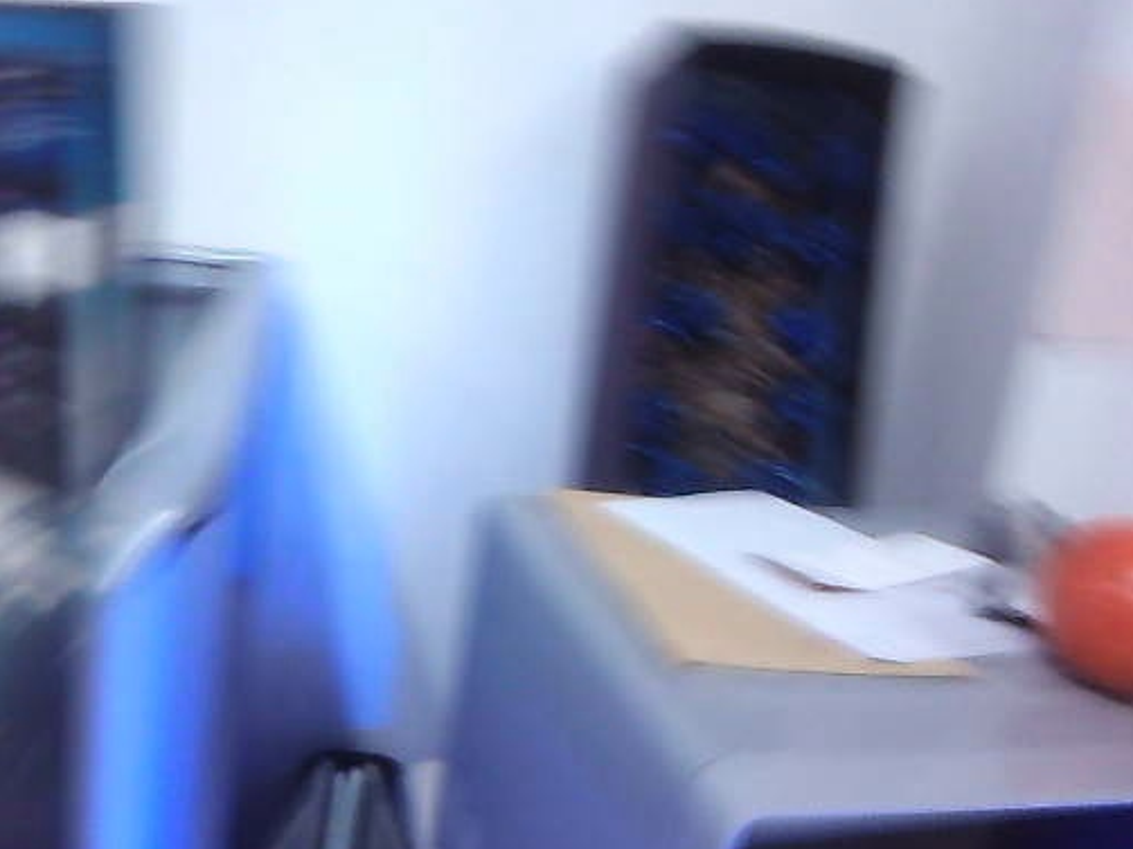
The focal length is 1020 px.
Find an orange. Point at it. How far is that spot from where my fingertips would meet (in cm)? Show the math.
Where the fingertips would meet: pixel (348, 781), depth: about 9.5 cm
Orange: pixel (1100, 604), depth: about 42.9 cm
Forward = object depth - fingertip depth = 42.9 - 9.5 = 33.4 cm
Right of the fingertips: about 28.2 cm
Down from the fingertips: about 5.9 cm
Total distance = sqrt(forward^2 + right^2 + down^2) = sqrt(33.4^2 + 28.2^2 + 5.9^2) = 44.1 cm
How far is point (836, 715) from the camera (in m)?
0.410
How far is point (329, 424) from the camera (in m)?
0.950
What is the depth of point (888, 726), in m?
0.404
